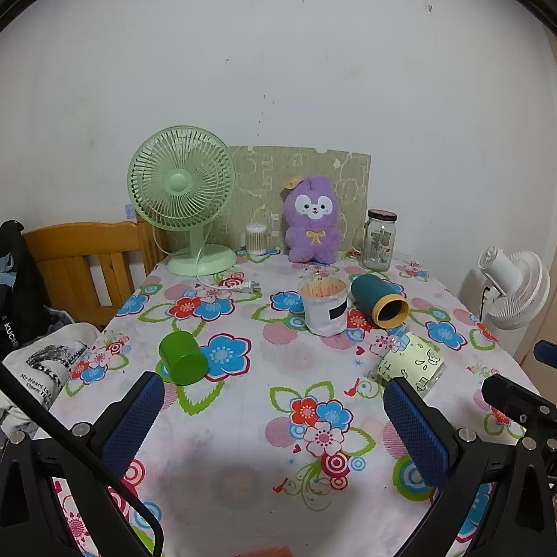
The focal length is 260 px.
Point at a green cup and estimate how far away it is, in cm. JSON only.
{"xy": [184, 358], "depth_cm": 28.3}
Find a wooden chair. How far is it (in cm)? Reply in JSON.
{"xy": [86, 257], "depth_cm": 69.6}
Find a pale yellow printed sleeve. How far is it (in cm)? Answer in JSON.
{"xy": [411, 362], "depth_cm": 25.4}
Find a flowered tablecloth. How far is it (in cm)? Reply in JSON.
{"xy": [253, 433], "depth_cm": 24.6}
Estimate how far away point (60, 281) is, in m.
0.707
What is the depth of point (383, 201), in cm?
66.7
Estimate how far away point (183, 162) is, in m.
0.421
